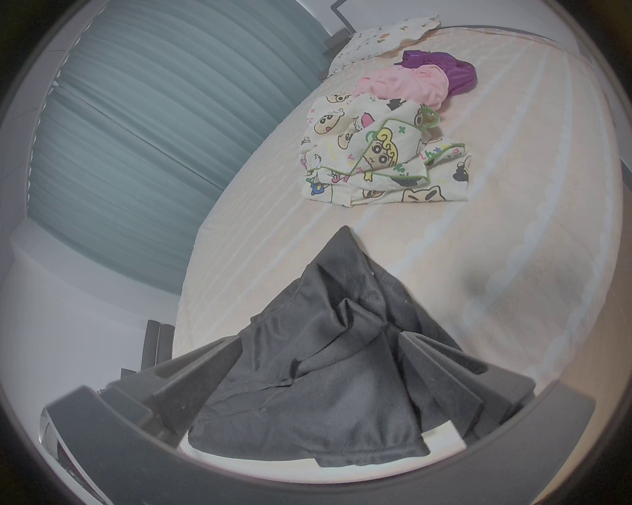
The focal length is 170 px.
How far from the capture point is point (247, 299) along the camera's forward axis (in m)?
0.307

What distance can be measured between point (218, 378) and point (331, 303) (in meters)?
0.117

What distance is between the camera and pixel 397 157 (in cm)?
15.6

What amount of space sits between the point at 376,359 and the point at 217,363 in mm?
112

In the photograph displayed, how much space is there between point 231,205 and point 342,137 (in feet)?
2.208

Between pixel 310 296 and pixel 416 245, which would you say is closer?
pixel 416 245

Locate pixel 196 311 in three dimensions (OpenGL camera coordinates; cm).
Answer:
(-40.6, -19.9, -49.1)

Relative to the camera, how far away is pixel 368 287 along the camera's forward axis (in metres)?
0.158

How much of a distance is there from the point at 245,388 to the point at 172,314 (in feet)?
8.072

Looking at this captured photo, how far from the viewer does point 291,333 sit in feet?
0.589

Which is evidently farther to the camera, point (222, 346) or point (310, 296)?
point (310, 296)

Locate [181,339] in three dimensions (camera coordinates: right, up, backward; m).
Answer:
(-0.540, -0.346, -0.527)

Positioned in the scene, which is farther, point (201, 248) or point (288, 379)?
point (201, 248)

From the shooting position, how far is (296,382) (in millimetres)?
150

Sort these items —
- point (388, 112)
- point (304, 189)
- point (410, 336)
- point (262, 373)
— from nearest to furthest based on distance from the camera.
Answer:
point (410, 336) → point (388, 112) → point (262, 373) → point (304, 189)

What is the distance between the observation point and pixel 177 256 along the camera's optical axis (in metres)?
1.698

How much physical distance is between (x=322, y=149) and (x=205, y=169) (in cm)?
153.4

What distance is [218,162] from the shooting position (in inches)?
49.82

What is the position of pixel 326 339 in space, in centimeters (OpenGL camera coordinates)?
(0.9, -8.1, -14.9)

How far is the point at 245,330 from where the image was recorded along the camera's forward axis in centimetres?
24.5

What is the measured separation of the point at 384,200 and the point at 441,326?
148mm

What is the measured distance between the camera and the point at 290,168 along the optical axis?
0.439 m

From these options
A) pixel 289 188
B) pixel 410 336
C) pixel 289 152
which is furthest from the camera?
pixel 289 152
